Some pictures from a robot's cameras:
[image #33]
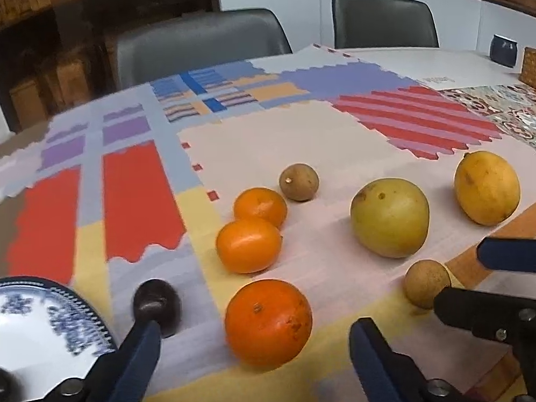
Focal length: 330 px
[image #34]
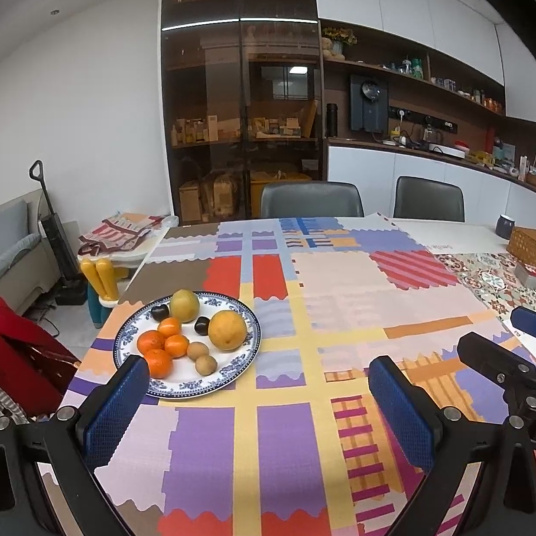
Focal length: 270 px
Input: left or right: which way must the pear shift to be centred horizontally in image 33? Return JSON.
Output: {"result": "left"}
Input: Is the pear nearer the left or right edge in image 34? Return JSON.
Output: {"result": "left"}
